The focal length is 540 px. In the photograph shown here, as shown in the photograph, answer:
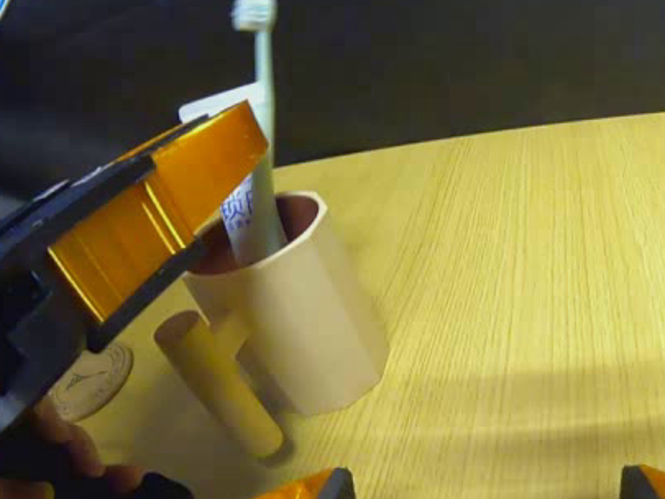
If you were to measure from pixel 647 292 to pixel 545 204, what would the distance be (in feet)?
0.433

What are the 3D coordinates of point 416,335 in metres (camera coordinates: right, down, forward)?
(0.044, 0.053, 0.280)

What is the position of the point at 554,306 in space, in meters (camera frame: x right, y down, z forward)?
(0.115, 0.034, 0.258)

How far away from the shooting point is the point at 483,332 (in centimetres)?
26.2

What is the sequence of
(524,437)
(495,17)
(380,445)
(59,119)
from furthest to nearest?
(59,119) → (495,17) → (380,445) → (524,437)

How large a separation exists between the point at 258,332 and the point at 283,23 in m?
0.363

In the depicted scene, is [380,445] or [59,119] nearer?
[380,445]

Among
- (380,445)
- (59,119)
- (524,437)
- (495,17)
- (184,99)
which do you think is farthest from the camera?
(59,119)

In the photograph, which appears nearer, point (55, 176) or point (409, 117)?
point (409, 117)

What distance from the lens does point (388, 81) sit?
0.484 m

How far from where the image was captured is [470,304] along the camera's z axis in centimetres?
28.7

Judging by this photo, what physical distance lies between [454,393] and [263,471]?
103 mm

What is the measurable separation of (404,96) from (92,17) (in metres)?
0.366

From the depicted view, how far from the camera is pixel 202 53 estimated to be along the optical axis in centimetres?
50.5

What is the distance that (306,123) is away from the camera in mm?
551

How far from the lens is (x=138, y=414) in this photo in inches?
12.27

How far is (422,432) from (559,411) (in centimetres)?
6.1

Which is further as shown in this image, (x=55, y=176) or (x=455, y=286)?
(x=55, y=176)

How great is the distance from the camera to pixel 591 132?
42.8cm

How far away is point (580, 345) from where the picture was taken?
0.742ft

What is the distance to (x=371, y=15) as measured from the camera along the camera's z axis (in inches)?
17.05

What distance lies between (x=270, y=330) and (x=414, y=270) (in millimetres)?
139

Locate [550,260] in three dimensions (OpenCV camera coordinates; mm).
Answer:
(128, 7, 293)
